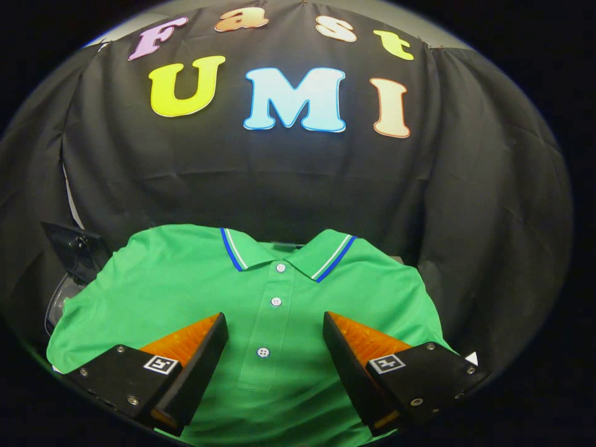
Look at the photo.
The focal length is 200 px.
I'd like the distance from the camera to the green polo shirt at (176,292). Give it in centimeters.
16.4
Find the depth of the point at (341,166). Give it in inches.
28.6
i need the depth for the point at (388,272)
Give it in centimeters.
21.5
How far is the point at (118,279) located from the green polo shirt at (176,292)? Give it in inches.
3.2
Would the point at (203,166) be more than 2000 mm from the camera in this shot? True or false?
false
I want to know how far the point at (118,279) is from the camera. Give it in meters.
0.154
